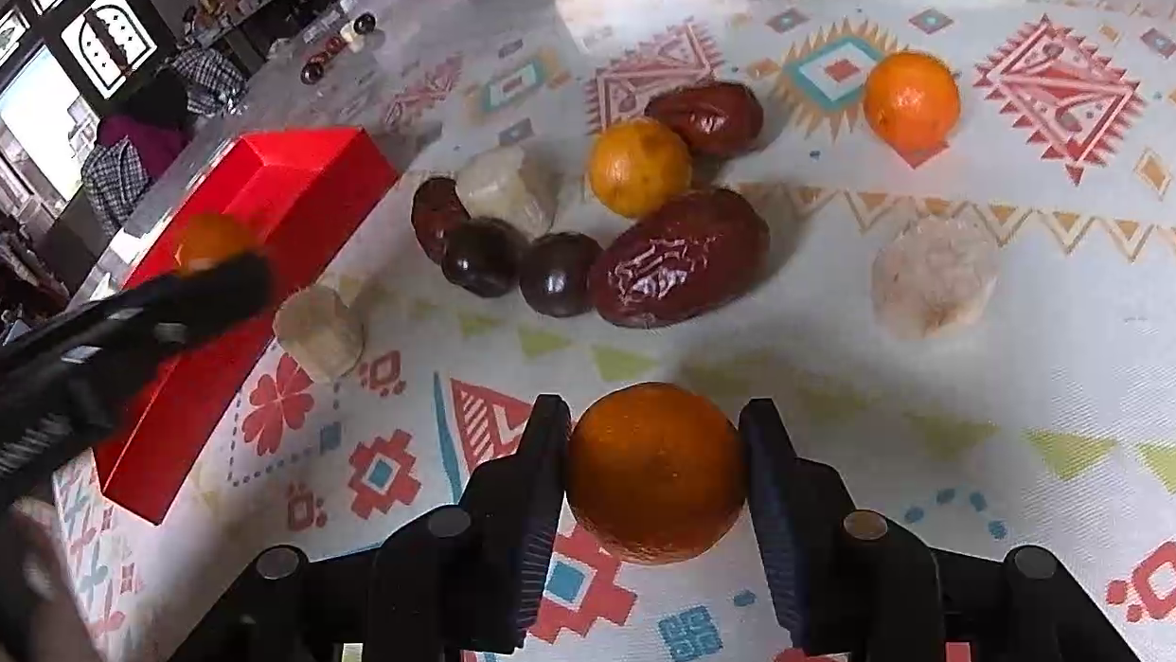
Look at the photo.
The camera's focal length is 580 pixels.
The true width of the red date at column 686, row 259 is 3 cm.
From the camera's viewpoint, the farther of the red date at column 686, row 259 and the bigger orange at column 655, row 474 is the red date.
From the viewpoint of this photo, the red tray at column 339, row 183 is 26 cm away.
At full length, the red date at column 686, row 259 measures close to 5 cm.
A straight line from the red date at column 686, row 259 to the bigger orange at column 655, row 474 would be 6 cm long.
